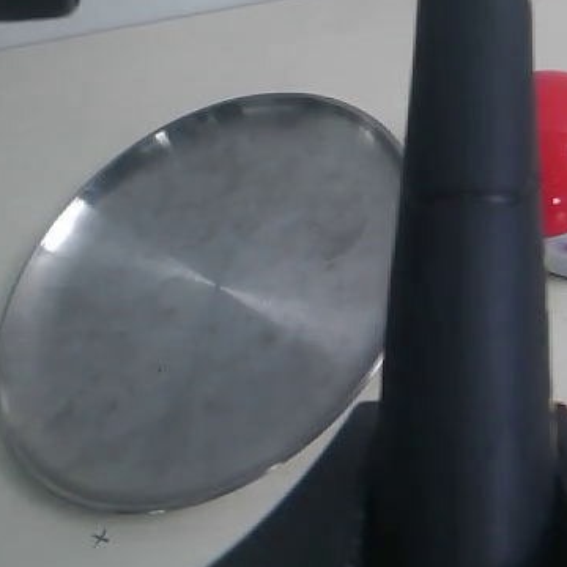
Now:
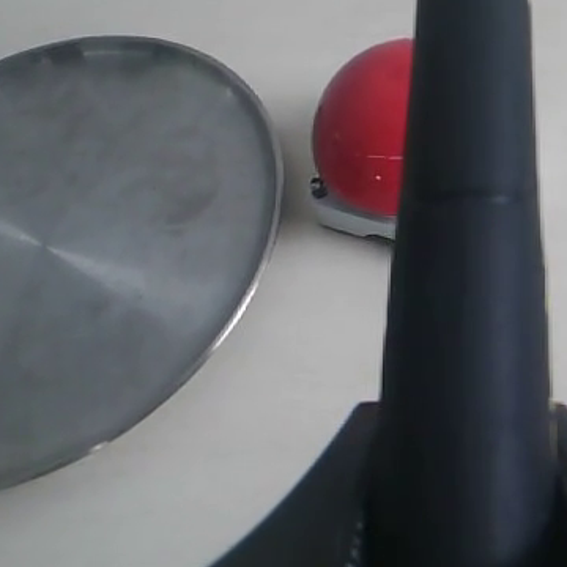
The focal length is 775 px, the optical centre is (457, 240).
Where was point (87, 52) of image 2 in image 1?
[246, 109]
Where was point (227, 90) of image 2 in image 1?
[367, 133]
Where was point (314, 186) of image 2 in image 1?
hidden
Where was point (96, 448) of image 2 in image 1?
[272, 468]
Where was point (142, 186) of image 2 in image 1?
[298, 227]
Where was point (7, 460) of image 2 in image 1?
[197, 480]
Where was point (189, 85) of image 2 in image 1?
[334, 132]
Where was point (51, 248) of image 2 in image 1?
[223, 287]
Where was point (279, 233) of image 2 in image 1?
hidden
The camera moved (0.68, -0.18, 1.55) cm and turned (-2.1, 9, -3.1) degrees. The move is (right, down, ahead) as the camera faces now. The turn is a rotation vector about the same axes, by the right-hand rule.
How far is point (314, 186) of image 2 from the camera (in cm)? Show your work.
In image 1: hidden, so can't triangulate
Depth by eye ~ 36.4 cm
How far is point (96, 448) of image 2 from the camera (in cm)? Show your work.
In image 1: (272, 468)
Lens distortion: small
Without the rotation = (272, 468) rotated by (2.1, -9, 3.1) degrees = (128, 435)
Parallax in x = 128 - 96 = 32 px
Pixels from centre = 128 - 457 = -329 px
Depth = (focal length * move right - pixels from centre * move ahead) / parallax = (775 * 0.68 - (-329) * 1.55) / 32 = (527 - (-509.95)) / 32 = 1036.95 / 32 = 32.4 cm
